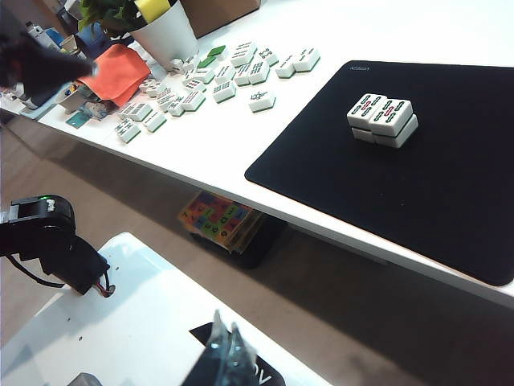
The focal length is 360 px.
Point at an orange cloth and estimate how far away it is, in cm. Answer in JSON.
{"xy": [117, 69], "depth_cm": 95.7}
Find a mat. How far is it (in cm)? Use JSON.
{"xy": [401, 185], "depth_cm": 41.2}
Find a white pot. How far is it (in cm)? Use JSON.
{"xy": [164, 32], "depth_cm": 91.5}
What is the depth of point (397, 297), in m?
1.117
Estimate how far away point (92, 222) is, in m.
2.169
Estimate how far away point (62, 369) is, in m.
0.472
